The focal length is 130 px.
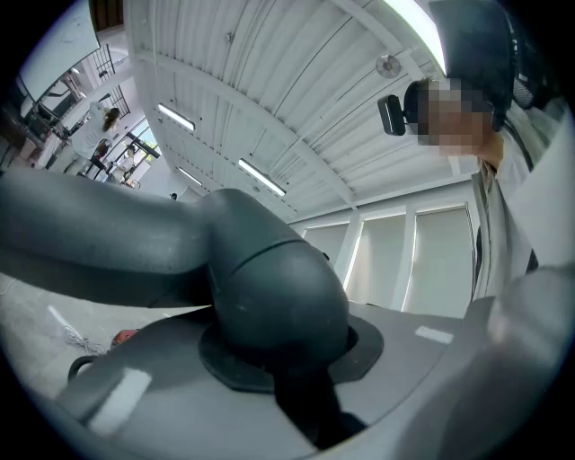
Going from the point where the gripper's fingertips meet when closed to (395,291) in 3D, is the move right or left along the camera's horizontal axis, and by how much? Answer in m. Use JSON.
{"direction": "right", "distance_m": 1.303}

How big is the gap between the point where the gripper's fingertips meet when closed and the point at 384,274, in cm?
210.0

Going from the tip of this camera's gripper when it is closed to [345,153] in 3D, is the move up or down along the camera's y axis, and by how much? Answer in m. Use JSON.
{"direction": "up", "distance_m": 1.175}

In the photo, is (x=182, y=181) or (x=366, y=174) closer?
(x=366, y=174)

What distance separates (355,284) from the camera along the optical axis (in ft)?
6.203

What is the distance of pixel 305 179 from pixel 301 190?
44.0 centimetres

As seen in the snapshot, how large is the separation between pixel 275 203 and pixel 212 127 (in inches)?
105.24

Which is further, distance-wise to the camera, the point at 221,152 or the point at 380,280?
the point at 221,152

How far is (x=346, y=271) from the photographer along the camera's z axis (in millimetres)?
2029

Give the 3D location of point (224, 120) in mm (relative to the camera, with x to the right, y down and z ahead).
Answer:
(-1222, -2089, 2091)

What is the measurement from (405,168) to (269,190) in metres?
3.119

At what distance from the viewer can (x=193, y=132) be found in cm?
266.6

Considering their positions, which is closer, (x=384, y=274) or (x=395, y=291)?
(x=395, y=291)

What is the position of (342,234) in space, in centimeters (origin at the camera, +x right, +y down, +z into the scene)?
(115.7, 15.1, 267.4)

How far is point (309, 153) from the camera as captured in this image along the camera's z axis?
1981mm

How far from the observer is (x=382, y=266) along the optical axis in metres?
1.683

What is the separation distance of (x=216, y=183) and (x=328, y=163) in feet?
15.125

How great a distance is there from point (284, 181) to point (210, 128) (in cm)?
212.5

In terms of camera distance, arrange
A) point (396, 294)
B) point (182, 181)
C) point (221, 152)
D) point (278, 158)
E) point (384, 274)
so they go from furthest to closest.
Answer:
1. point (182, 181)
2. point (221, 152)
3. point (278, 158)
4. point (384, 274)
5. point (396, 294)

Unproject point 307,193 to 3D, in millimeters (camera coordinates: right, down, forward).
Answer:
(492, -805, 3112)

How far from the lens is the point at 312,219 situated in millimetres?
3840

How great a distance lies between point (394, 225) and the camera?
1790mm

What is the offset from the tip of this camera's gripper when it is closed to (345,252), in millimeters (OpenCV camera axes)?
(1011, 387, 2112)

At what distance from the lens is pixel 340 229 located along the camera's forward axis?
109.79 inches

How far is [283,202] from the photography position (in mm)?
3962

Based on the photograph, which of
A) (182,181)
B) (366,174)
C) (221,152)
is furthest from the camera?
(182,181)

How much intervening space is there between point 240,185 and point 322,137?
10.565ft
